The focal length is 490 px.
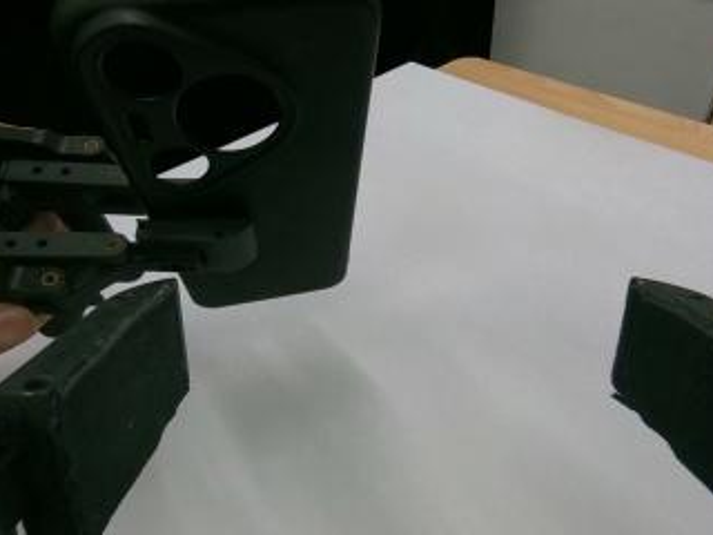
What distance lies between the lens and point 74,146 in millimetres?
184

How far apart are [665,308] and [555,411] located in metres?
0.183

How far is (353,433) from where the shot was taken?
0.247 meters

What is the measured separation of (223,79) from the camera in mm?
127

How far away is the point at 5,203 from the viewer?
0.175 m

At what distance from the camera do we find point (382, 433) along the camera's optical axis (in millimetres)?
245

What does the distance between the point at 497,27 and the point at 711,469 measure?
184.2 centimetres

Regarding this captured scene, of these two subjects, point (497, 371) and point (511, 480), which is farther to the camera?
point (497, 371)

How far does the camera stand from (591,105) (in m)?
0.497

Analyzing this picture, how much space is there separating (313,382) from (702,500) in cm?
18.9

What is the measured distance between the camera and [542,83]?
0.546 m

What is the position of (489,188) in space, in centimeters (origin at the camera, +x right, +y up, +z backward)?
(10.6, 6.3, -38.5)

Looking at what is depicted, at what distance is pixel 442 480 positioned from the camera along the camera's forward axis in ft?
0.738

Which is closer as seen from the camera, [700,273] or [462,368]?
[462,368]

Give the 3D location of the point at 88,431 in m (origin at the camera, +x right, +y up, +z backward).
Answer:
(-0.035, -0.021, -0.062)

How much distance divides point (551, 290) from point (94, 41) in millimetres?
271

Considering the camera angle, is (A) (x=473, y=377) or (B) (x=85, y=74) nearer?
(B) (x=85, y=74)
